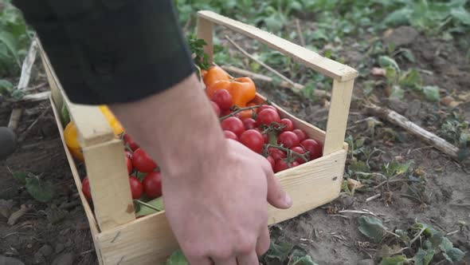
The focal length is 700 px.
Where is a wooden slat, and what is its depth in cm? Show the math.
Pixel: (285, 47)
Opposite edges: (197, 12), (354, 77)
Span in the image = sqrt((354 - 197)**2 + (77 - 12)**2) = 170 px
True span ~ 19.7 cm
Distance from the camera = focal length * true span / span in the image = 700 * 19.7 / 170 = 81.1 cm
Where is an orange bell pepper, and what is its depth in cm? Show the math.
Pixel: (236, 90)
Opposite edges: (207, 87), (256, 92)
Span in the image = sqrt((256 - 207)**2 + (92 - 87)**2) = 49 px
True span ~ 6.9 cm
Distance from the camera = focal length * true span / span in the image = 700 * 6.9 / 49 = 98.6 cm
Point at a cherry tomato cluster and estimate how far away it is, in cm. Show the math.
Pixel: (264, 131)
Opposite edges: (207, 94), (311, 160)
Span in the image = sqrt((311 - 207)**2 + (160 - 94)**2) = 123 px
True span ~ 15.8 cm
Distance from the camera = focal length * true span / span in the image = 700 * 15.8 / 123 = 89.9 cm
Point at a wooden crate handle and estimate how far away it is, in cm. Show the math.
Pixel: (299, 57)
Opposite edges: (202, 10), (347, 108)
Span in the image = sqrt((347 - 202)**2 + (108 - 10)**2) = 175 px
True span ~ 20.4 cm
Distance from the camera = focal length * true span / span in the image = 700 * 20.4 / 175 = 81.6 cm
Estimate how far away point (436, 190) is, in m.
0.928
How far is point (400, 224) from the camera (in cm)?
86.4
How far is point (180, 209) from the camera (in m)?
0.611
